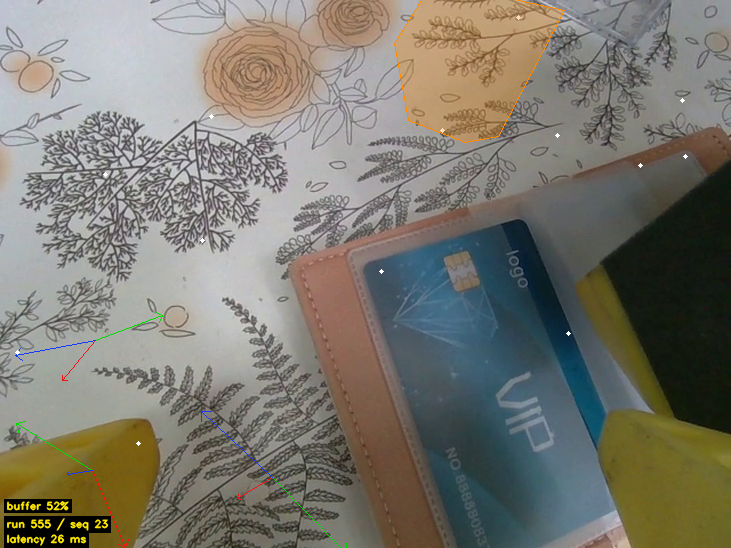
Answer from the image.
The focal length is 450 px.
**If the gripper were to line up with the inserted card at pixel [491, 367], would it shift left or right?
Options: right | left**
right

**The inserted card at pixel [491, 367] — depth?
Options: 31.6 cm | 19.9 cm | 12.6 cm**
12.6 cm

